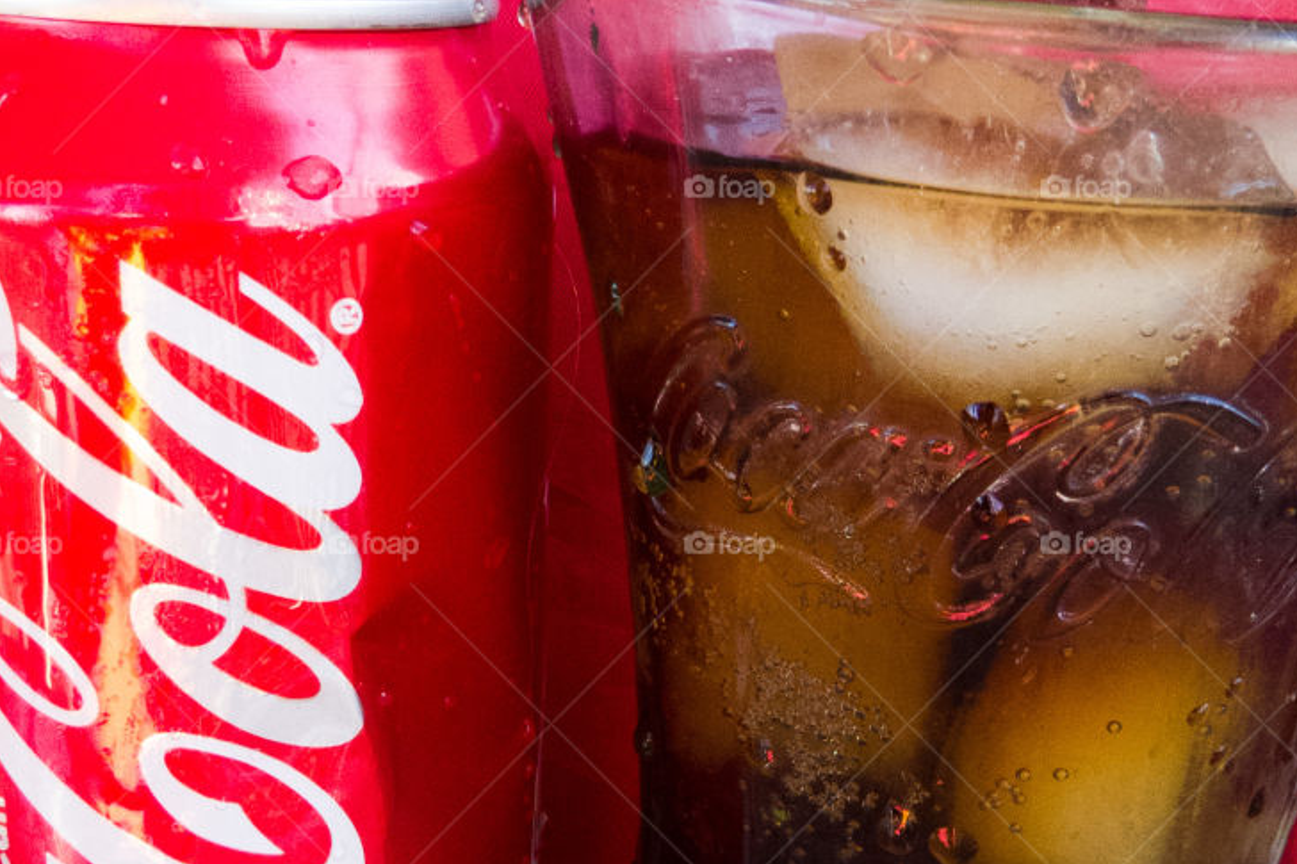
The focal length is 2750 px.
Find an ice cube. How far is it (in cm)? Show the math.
Location: (1043, 291)
Edges: (804, 255), (1290, 312)
Size in pixels = sqrt((1290 - 804)**2 + (312 - 255)**2) = 489 px
Actual size ~ 3.8 cm
Distance = focal length * actual size / size in pixels = 2750 * 3.8 / 489 = 21.4 cm
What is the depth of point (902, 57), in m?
0.206
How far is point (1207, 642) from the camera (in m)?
0.225
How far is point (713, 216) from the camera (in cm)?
22.0
